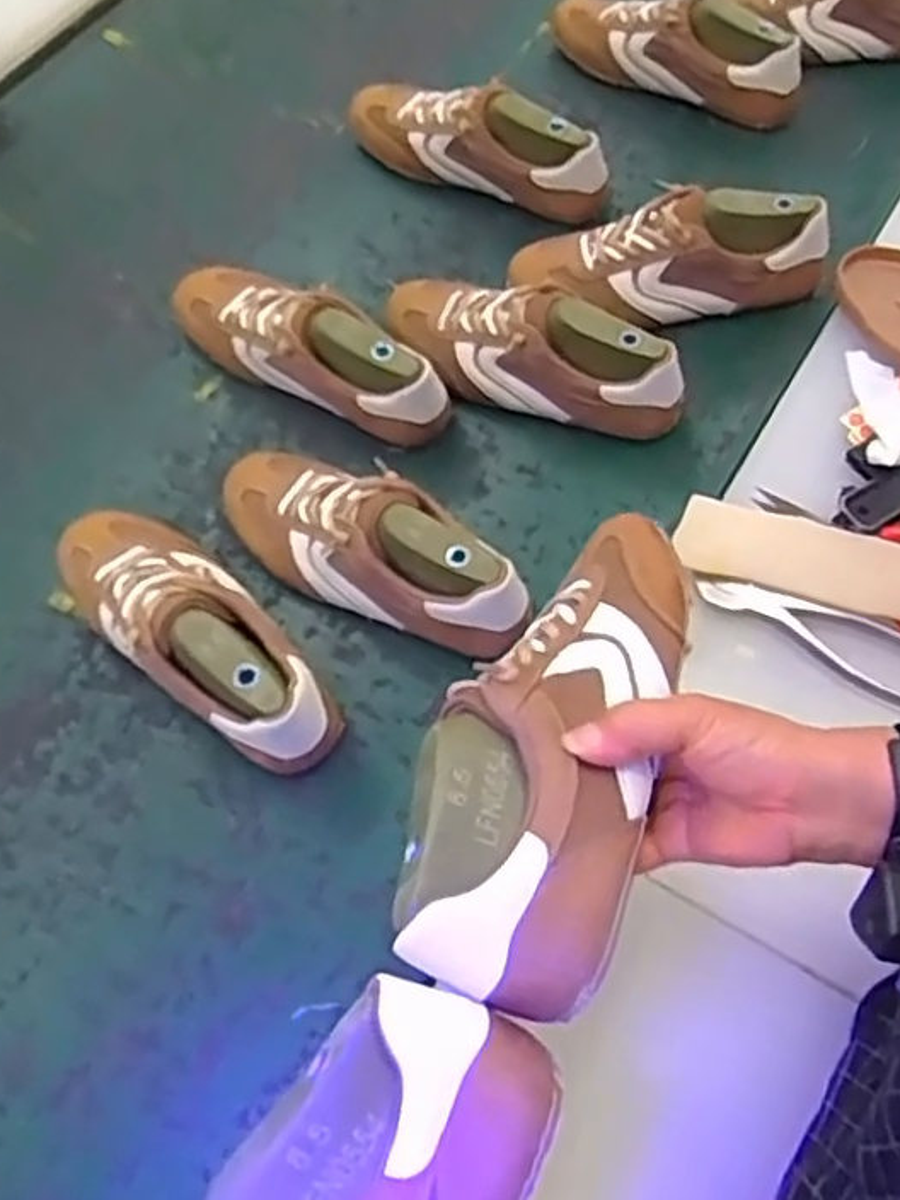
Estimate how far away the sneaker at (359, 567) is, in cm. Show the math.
Opposite edges: (223, 484), (530, 602)
Real span across the view ≈ 23.3 cm
Span in pixels = √((530 − 223)² + (602 − 484)²) = 329 px
Focal length ≈ 1010 px
Distance = focal length × real span / span in pixels = 1010 × 23.3 / 329 = 71.5 cm
